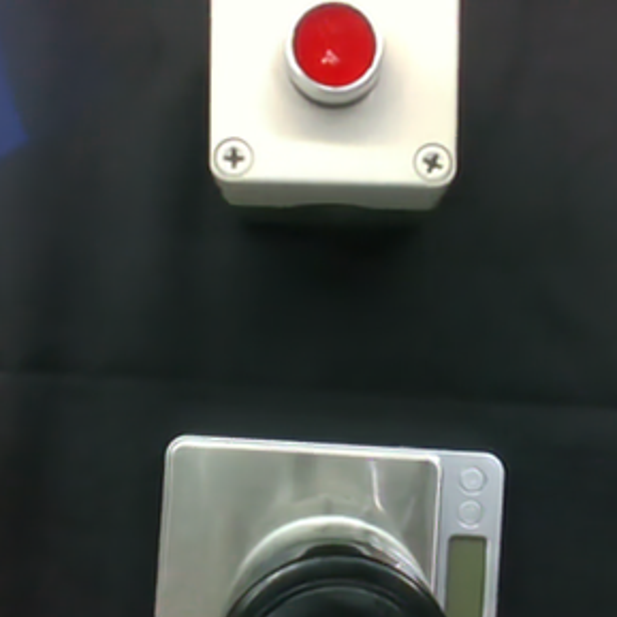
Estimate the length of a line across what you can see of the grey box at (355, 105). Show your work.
True size ≈ 7.4 cm
Endpoints: (210, 105), (457, 105)
Size in pixels = 457 - 210 = 247 px
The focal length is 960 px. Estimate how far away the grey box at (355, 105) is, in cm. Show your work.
Distance from the camera = focal length · true size / size in pixels = 960 · 7.4 / 247 = 28.8 cm
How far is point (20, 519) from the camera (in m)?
0.367
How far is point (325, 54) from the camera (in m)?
0.277
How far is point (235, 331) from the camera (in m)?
0.371
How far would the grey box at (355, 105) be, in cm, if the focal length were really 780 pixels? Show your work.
Distance from the camera = focal length · true size / size in pixels = 780 · 7.4 / 247 = 23.4 cm
